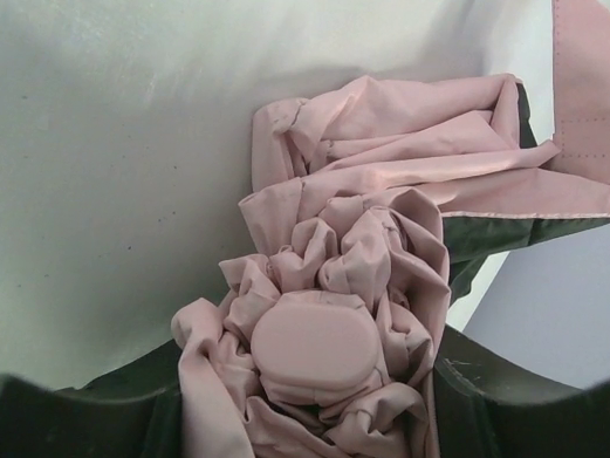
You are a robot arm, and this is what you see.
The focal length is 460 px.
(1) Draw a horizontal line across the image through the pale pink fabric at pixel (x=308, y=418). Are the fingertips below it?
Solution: no
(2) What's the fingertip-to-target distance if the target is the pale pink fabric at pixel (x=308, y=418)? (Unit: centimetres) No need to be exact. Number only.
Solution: 6
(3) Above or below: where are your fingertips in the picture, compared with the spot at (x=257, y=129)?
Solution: below
